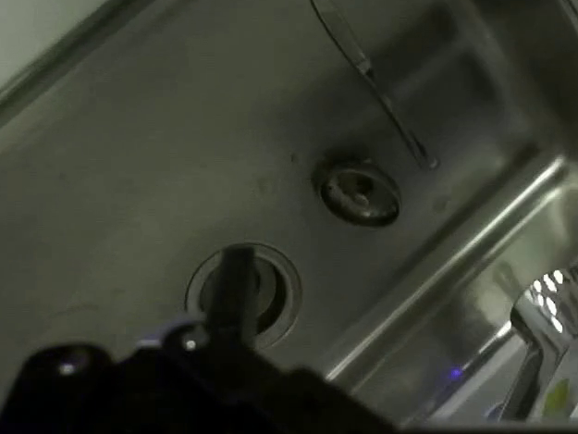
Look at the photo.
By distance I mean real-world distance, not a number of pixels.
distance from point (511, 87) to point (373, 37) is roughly 16.8 centimeters
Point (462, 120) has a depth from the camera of 71.6 centimeters.
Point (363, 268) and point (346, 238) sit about 4.2 centimeters from each other.
